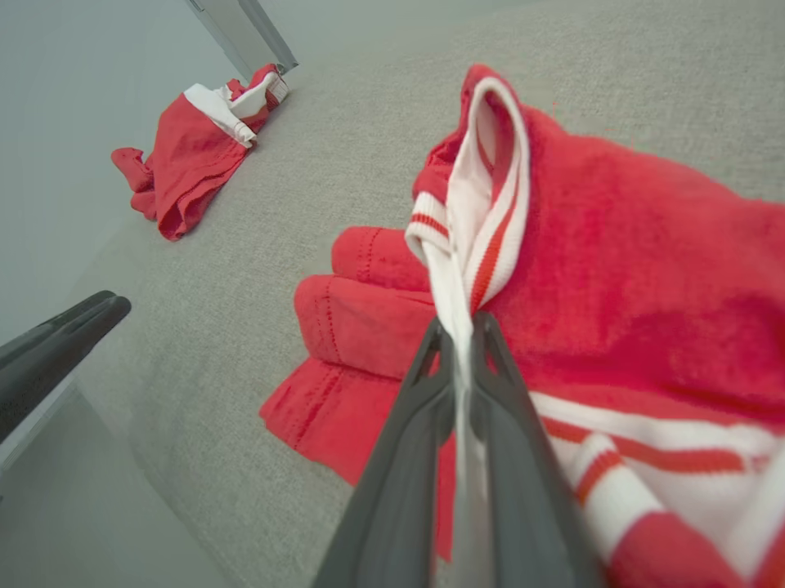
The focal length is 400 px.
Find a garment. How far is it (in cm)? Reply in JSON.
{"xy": [213, 119], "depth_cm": 36.6}
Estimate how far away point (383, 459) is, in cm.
6.6
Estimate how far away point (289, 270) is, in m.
0.248
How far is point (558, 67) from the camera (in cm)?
25.4
